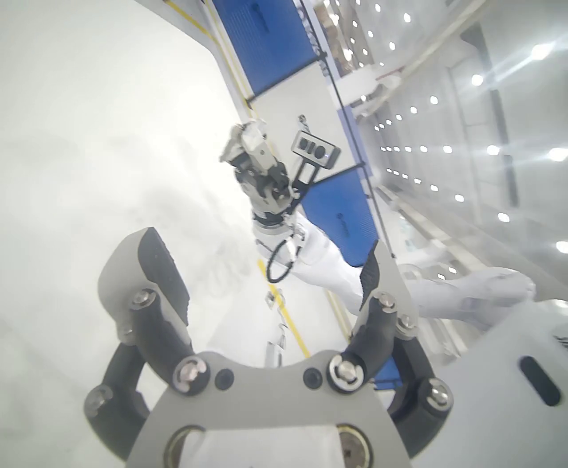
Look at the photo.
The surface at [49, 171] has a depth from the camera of 19.0 cm.
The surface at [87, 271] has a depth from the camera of 19.8 cm.
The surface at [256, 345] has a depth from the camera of 144.0 cm.
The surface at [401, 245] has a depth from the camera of 584.6 cm.
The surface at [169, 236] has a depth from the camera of 30.2 cm.
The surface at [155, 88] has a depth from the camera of 36.2 cm.
